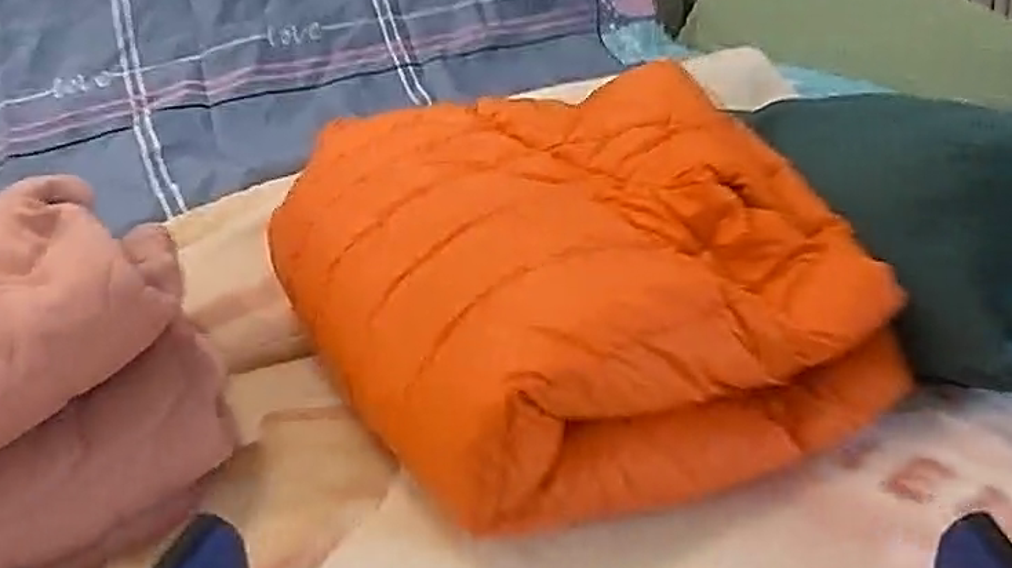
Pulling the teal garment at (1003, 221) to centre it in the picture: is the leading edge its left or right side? left
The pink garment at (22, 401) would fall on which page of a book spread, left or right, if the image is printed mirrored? right
